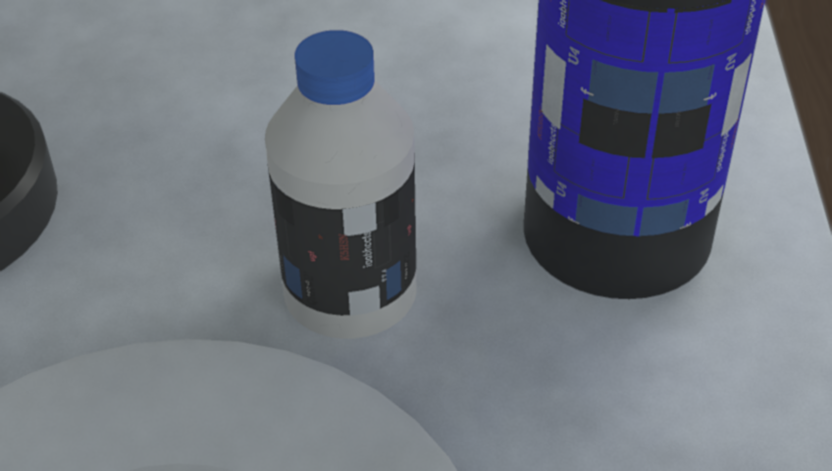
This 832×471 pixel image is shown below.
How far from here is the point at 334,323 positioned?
551mm

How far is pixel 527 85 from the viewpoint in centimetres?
68.0

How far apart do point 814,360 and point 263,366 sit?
23.2 cm

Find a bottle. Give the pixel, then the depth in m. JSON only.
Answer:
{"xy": [342, 191], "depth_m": 0.496}

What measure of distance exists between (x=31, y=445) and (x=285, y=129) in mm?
159

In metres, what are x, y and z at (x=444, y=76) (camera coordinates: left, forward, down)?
(-0.015, 0.687, -0.085)

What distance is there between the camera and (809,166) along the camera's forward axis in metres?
0.634

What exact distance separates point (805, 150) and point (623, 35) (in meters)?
0.206

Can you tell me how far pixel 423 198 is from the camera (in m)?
0.620

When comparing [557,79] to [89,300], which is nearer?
[557,79]

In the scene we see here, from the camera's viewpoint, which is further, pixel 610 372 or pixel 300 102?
pixel 610 372

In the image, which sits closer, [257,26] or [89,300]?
[89,300]

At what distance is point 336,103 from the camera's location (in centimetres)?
48.5

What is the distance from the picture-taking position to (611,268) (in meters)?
0.559

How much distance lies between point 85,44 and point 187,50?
57 millimetres

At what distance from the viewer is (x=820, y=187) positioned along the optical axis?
6.103 ft

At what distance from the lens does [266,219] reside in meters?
0.611

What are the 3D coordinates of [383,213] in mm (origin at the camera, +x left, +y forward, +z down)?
(13, 512, -9)
